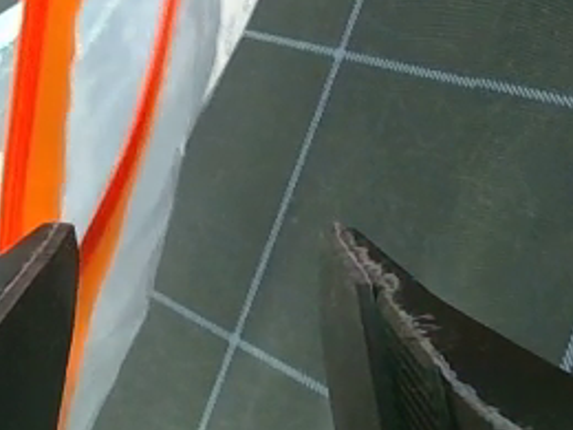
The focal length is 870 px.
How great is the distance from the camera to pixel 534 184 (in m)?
0.26

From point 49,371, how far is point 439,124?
18.1 centimetres

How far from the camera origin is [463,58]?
0.28 meters

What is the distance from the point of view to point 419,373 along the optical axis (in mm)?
87

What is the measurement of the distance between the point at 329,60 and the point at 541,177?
0.292ft

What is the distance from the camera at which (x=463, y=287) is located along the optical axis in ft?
0.86

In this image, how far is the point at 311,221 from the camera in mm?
299

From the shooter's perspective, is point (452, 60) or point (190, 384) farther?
point (190, 384)

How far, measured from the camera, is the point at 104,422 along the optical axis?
1.112 ft

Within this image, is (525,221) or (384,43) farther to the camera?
(384,43)

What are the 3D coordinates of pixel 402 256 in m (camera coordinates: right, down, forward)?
(0.036, 0.013, 0.277)

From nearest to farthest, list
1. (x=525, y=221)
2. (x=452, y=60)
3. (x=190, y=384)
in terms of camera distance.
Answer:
(x=525, y=221) < (x=452, y=60) < (x=190, y=384)

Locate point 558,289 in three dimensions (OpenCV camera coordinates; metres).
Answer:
(0.074, 0.020, 0.247)

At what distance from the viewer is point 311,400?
0.941 ft

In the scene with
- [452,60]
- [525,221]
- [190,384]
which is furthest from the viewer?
[190,384]

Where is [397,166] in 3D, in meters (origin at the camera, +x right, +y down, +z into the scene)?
(0.035, -0.016, 0.283)

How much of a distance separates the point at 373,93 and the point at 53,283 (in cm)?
18.6

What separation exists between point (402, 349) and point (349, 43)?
0.22 metres

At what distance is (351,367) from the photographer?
121mm

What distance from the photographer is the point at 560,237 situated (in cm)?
24.9

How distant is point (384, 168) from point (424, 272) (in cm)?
3.7

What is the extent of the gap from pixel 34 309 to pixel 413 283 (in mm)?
51
